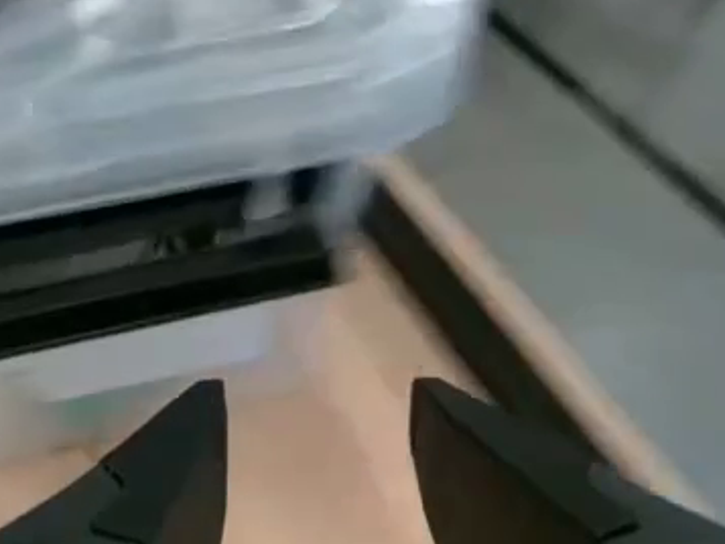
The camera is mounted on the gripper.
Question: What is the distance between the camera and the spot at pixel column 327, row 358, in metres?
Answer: 0.28

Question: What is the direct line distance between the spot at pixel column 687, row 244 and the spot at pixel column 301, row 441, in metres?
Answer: 1.45

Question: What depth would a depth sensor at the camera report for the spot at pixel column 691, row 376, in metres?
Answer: 1.31

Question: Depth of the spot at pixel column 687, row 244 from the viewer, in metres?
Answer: 1.51

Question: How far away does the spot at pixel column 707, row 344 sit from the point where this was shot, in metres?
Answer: 1.36

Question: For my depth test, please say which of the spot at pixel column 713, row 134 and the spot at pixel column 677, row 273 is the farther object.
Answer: spot at pixel column 713, row 134

